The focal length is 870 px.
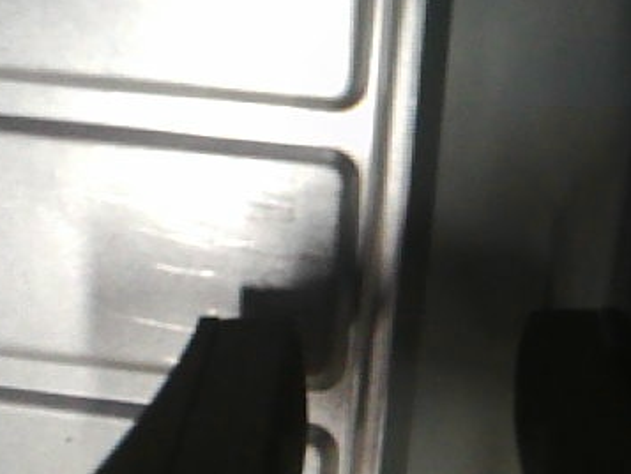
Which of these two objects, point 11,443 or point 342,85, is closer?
point 342,85

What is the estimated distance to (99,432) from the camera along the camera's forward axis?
153mm

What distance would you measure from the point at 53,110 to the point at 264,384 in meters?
0.059

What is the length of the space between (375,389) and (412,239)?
2.5 centimetres

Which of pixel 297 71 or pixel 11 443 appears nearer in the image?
pixel 297 71

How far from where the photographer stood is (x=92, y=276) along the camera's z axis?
5.62 inches

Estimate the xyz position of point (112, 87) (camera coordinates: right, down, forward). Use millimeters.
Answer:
(-29, -22, 129)

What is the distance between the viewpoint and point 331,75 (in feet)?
0.404

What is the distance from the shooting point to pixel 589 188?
0.398 ft

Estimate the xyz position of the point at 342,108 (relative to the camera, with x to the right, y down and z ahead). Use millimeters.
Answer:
(4, -18, 125)

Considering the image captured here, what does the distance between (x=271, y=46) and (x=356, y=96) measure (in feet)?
0.046

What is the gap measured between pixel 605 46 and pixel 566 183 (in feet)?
0.065

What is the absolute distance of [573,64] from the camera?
0.388 ft

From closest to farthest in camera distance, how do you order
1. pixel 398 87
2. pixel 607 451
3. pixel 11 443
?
pixel 607 451
pixel 398 87
pixel 11 443

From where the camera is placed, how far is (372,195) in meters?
0.129

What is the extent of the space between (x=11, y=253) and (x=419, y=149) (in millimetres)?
67

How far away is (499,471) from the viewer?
5.60 inches

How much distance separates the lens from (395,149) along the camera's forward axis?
123mm

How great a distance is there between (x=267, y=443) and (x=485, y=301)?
0.171ft

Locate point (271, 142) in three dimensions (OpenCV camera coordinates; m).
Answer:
(-0.006, -0.014, 0.129)

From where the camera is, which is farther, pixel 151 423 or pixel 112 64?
pixel 112 64

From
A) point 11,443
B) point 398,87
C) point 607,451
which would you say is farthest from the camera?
point 11,443

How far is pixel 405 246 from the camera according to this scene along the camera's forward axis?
0.430 ft
